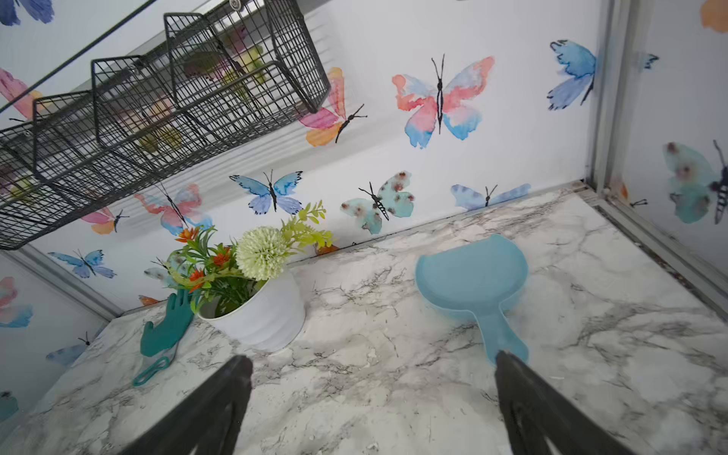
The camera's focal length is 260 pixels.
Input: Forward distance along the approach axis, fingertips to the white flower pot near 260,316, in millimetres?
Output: Approx. 188 millimetres.
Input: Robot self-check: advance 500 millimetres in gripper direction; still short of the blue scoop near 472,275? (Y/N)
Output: N.
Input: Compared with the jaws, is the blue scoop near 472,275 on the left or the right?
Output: Right.
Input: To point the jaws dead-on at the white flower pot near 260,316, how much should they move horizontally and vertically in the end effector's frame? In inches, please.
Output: 5.6 inches left / 6.4 inches down.
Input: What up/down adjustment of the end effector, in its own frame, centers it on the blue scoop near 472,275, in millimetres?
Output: 127 millimetres down.
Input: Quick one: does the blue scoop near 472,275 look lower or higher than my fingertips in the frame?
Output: Higher.
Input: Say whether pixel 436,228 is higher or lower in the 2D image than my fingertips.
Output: Higher.
